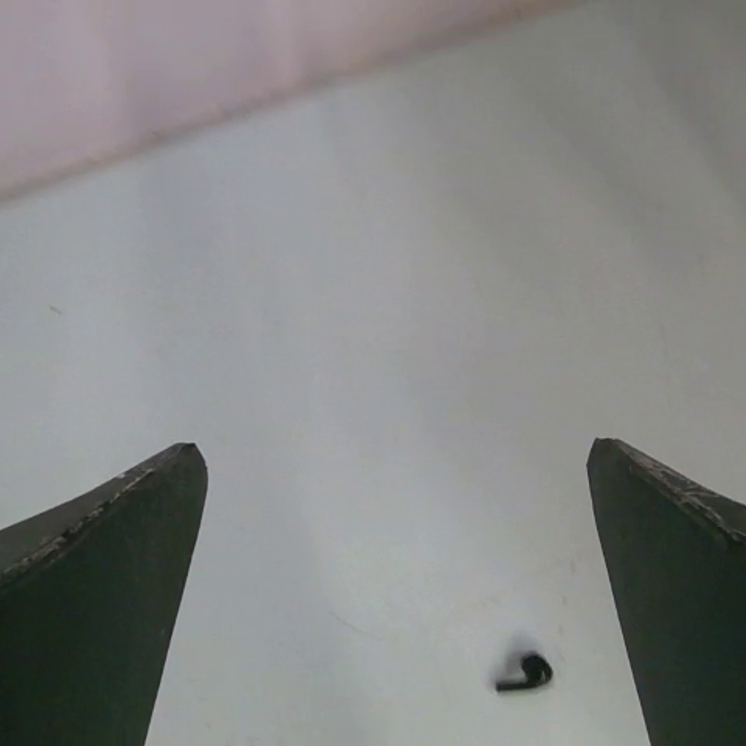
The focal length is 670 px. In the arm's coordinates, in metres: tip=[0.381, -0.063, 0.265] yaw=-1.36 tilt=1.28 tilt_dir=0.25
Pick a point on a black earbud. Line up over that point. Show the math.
Black earbud: at (536, 669)
Where the gripper would land: (460, 581)
Gap right in the image: about 0.039 m
Gap up in the image: about -0.046 m
Image right, in the arm's axes = (cos(yaw), sin(yaw)) = (cos(-1.36), sin(-1.36)) = (0.209, -0.978)
Image up, in the arm's axes = (-sin(yaw), cos(yaw)) = (0.978, 0.209)
Move = gap right * image right + gap up * image up = 0.039 * (0.209, -0.978) + (-0.046) * (0.978, 0.209) = (-0.037, -0.048) m
Target = tip + move = (0.381, -0.063) + (-0.037, -0.048) = (0.344, -0.111) m
Length of the move = sqrt((-0.037)^2 + (-0.048)^2) = 0.061 m
Lined up to begin with (within 0.02 m)? 0.061 >= 0.02, so no
